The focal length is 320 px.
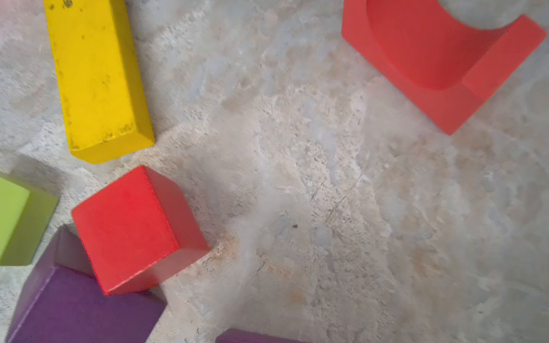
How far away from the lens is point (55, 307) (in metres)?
0.109

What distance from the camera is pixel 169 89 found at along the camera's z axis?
5.89 inches

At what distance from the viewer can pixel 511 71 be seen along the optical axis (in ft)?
0.316

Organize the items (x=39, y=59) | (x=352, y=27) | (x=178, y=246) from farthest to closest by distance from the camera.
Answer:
(x=39, y=59) → (x=352, y=27) → (x=178, y=246)

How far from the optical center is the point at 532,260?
10.9 centimetres

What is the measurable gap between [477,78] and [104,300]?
5.70 inches

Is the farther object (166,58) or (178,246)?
(166,58)

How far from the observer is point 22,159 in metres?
0.154

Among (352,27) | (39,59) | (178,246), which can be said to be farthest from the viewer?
(39,59)

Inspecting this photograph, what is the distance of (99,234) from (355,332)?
96 millimetres

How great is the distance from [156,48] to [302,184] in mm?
91

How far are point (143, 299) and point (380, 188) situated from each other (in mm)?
101

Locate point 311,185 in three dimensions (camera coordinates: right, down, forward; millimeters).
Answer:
(16, 6, 129)

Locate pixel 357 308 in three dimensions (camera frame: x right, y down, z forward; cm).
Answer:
(3.2, 5.0, 11.5)

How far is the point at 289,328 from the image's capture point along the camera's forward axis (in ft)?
0.388

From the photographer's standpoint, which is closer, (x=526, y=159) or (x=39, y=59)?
(x=526, y=159)

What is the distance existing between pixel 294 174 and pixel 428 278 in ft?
0.212

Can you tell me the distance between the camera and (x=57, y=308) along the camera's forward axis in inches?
4.29

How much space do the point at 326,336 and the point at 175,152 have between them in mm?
95

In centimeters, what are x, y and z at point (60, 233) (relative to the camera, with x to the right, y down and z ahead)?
(-8.8, 2.5, 13.6)

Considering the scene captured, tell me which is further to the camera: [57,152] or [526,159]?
[57,152]

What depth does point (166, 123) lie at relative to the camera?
146mm

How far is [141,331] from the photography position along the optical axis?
0.406 ft
